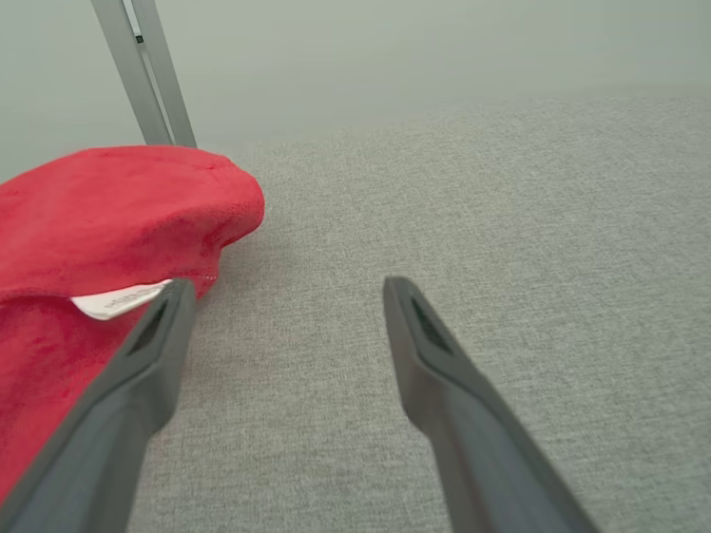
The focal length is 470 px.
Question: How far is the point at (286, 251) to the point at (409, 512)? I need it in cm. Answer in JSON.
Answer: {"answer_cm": 14.1}

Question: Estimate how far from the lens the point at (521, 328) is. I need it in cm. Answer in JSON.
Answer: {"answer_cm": 21.0}

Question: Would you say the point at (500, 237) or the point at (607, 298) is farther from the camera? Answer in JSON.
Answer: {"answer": "point at (500, 237)"}

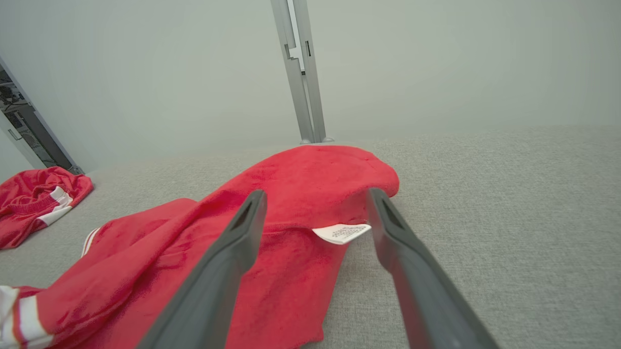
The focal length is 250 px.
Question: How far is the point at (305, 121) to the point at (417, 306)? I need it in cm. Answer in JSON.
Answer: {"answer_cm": 69.6}

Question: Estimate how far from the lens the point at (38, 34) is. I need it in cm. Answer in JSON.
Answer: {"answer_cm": 70.4}

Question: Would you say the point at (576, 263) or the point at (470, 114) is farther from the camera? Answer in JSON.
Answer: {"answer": "point at (470, 114)"}

